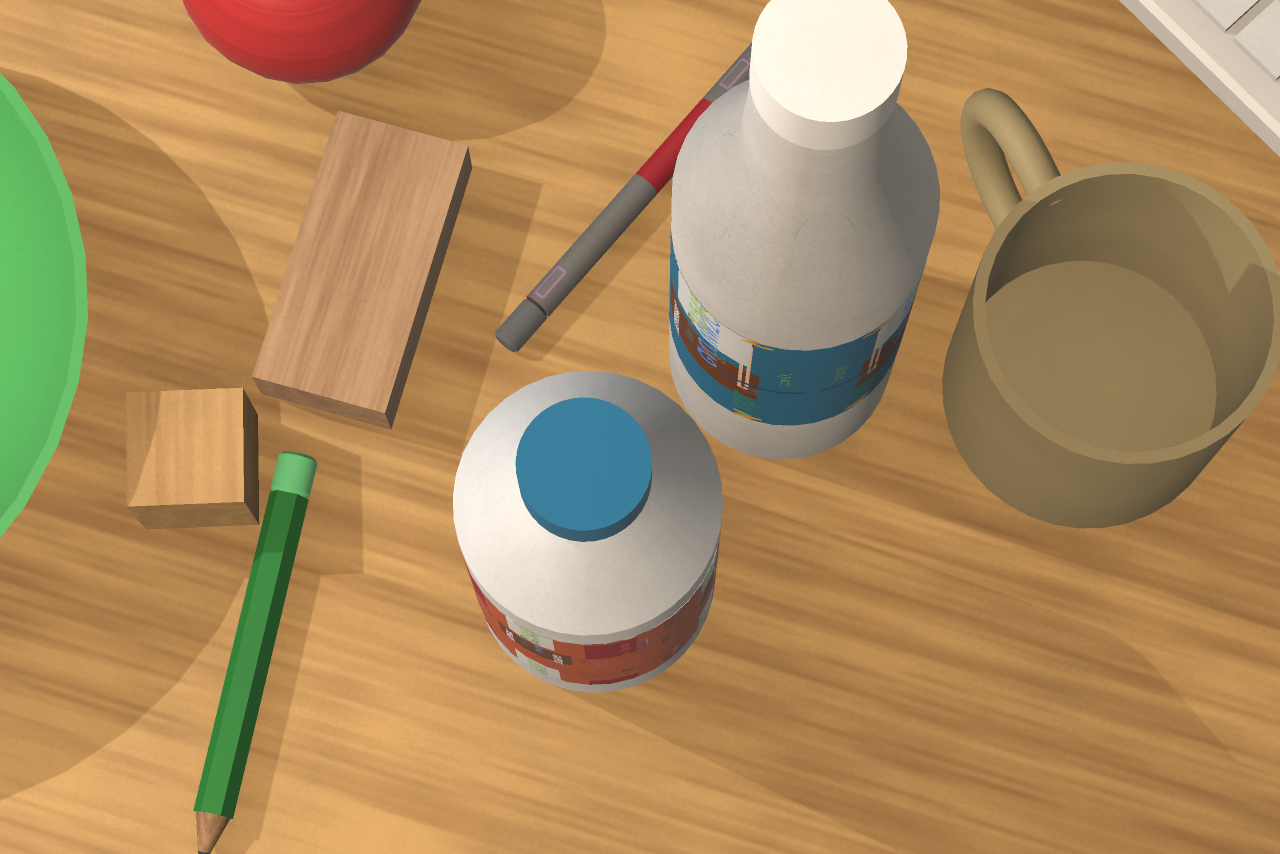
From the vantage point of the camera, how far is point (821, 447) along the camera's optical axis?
2.578ft

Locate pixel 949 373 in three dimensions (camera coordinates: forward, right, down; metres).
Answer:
(0.777, 0.081, -0.014)

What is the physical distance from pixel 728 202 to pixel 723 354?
75mm

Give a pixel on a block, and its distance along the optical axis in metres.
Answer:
[363, 270], 0.784 metres

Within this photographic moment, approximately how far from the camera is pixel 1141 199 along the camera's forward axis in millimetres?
744

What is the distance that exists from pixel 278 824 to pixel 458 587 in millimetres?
77

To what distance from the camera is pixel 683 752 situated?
77.4 centimetres

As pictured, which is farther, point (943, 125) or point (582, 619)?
point (943, 125)

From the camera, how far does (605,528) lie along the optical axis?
2.137 ft

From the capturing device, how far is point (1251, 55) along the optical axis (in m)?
0.800

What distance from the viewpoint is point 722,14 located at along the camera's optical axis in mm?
820

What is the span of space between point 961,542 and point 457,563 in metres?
0.133

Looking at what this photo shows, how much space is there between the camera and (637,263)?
2.638 ft

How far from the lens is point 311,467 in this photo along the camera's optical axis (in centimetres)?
78.3

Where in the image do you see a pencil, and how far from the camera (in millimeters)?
[253, 646], 771 millimeters

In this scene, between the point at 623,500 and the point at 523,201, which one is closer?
the point at 623,500

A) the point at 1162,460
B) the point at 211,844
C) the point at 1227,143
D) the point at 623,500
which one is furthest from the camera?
the point at 1227,143

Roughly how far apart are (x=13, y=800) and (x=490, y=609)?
0.484ft

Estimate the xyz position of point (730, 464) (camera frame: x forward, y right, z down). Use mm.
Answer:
(791, 24, 10)
